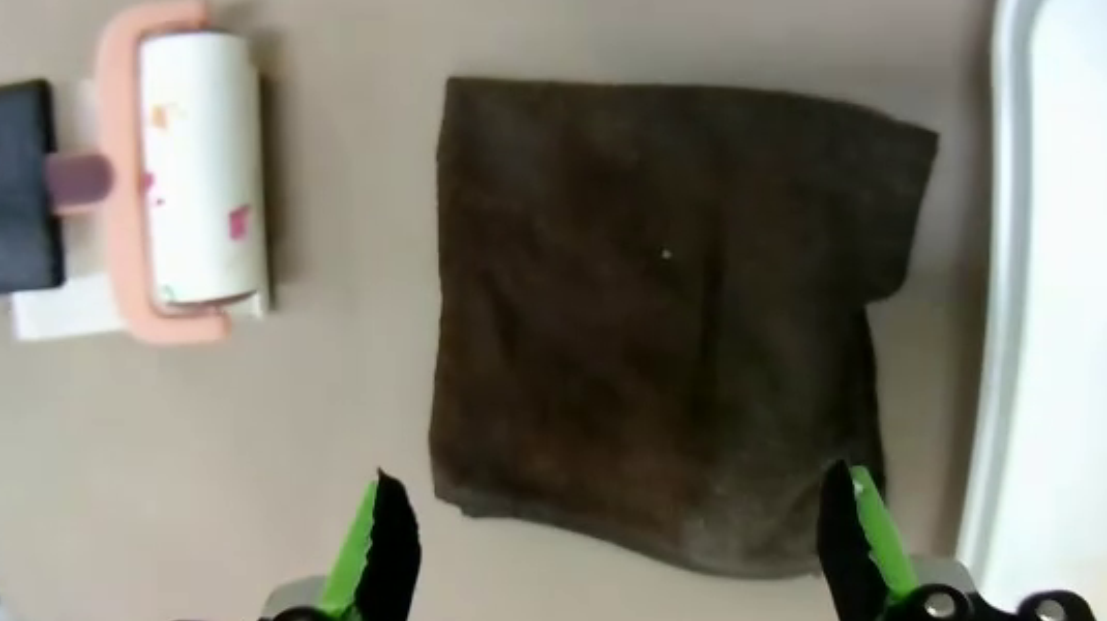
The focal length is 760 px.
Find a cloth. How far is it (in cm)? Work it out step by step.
Pixel: (671, 338)
Edge pixels: (440, 291), (871, 350)
Size in pixels = sqrt((871 - 440)**2 + (350 - 291)**2) = 435 px
Actual size ~ 15.4 cm
Distance = focal length * actual size / size in pixels = 760 * 15.4 / 435 = 26.9 cm
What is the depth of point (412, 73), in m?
0.277
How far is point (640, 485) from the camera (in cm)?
25.7
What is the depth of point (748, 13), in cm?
23.4
